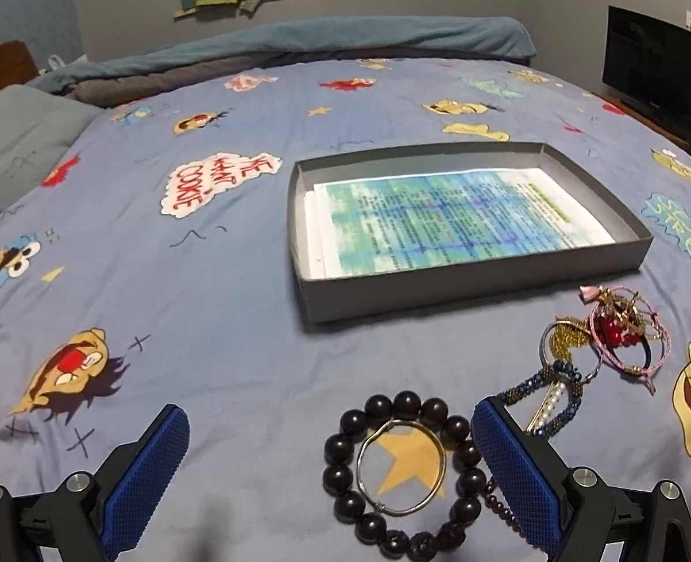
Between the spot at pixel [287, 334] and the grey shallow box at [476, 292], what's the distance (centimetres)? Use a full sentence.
The estimated distance from the grey shallow box at [476, 292] to the spot at pixel [287, 334] is 13cm.

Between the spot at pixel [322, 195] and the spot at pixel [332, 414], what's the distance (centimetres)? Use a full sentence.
The estimated distance from the spot at pixel [332, 414] to the spot at pixel [322, 195] is 23cm.

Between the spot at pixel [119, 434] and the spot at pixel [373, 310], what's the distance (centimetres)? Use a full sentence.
The estimated distance from the spot at pixel [373, 310] to the spot at pixel [119, 434] is 17cm.

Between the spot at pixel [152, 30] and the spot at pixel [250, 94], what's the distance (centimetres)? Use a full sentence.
The estimated distance from the spot at pixel [250, 94] to the spot at pixel [152, 30] is 171cm.

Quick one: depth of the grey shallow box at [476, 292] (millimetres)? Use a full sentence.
Looking through the camera, the grey shallow box at [476, 292] is about 223mm away.

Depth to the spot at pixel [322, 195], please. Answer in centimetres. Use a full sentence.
Seen from the camera, the spot at pixel [322, 195] lies at a depth of 35cm.

